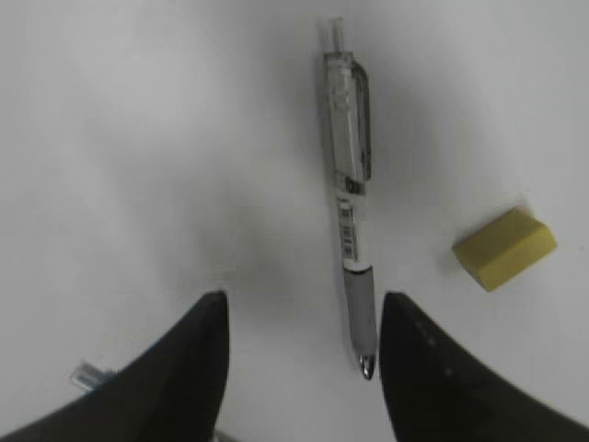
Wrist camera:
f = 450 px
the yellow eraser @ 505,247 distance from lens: 18.0 centimetres.
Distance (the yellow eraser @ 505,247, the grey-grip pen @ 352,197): 6.4 centimetres.
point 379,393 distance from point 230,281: 9.2 centimetres.
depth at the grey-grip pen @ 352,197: 17.6 centimetres.
